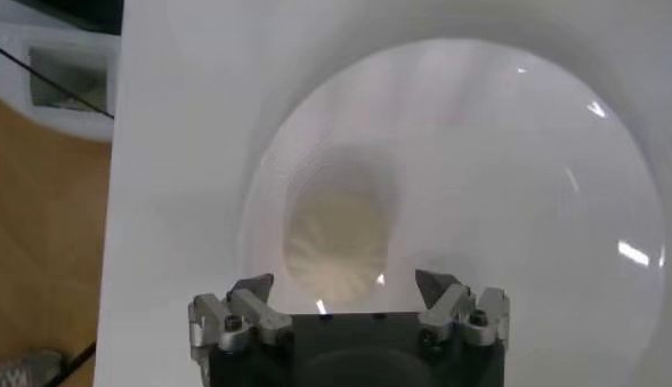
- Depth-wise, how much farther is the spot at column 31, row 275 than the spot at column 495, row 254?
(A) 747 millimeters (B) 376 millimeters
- A
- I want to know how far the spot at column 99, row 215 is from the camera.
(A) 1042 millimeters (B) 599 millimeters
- A
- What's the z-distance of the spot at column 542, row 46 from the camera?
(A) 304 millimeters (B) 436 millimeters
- A
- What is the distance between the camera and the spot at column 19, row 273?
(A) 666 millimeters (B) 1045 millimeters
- B
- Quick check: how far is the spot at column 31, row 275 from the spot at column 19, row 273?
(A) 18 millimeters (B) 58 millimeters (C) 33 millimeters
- C
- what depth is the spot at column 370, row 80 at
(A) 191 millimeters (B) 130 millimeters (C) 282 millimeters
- C
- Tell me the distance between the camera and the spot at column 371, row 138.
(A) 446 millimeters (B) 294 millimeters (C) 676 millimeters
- B
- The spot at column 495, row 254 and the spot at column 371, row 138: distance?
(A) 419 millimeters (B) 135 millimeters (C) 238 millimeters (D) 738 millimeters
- B
